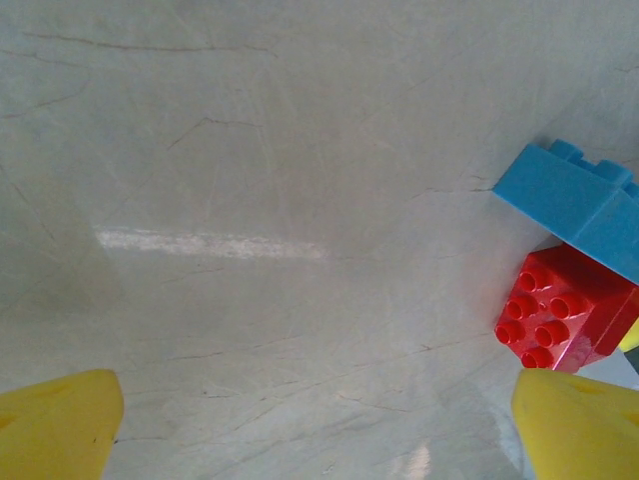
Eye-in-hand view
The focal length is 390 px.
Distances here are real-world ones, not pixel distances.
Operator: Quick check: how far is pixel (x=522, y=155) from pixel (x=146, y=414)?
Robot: Close to 15.1 cm.
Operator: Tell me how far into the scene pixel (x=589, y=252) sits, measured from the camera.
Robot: Estimated at 11.5 cm.
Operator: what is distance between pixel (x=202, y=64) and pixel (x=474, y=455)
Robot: Best guess: 32.2 cm.
